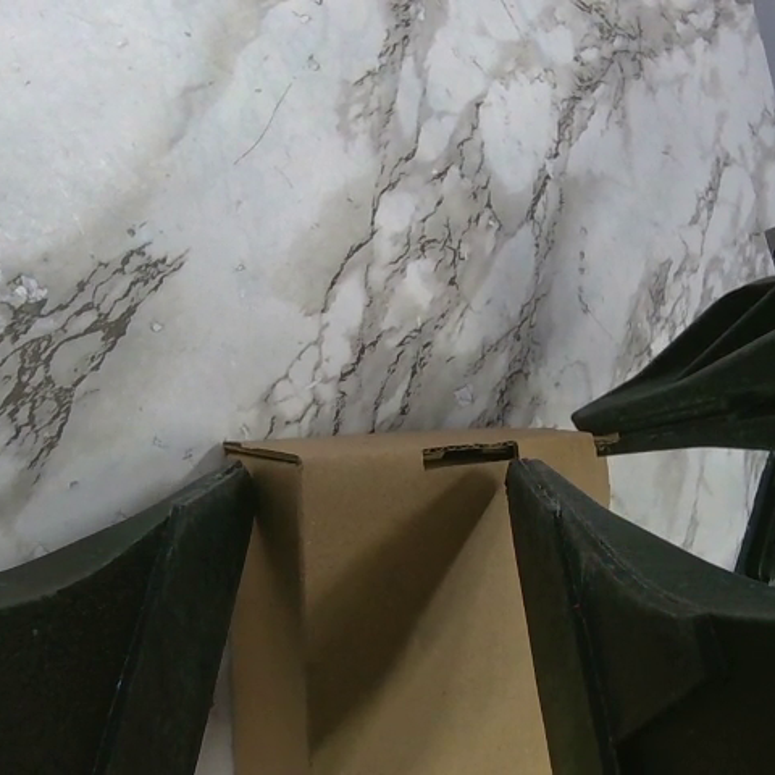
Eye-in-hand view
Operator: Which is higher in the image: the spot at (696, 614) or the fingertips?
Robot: the fingertips
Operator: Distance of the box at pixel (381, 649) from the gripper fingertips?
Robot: 3.9 centimetres
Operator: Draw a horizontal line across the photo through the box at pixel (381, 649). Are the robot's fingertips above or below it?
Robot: above
